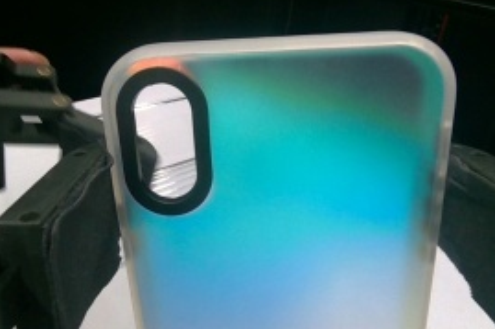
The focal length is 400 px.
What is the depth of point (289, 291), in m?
0.094
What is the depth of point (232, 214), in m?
0.088
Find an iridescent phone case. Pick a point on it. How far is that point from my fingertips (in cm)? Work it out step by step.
Where the fingertips would meet: pixel (268, 160), depth ~ 11.2 cm
Iridescent phone case: pixel (282, 254), depth ~ 9.1 cm
Forward = object depth - fingertip depth = 9.1 - 11.2 = -2.1 cm
Right of the fingertips ~ 0.2 cm
Down from the fingertips ~ 2.0 cm
Straight-line distance = sqrt(forward**2 + right**2 + down**2) = sqrt((-2.1)**2 + 0.2**2 + 2.0**2) = 2.9 cm
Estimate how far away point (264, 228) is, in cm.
8.9
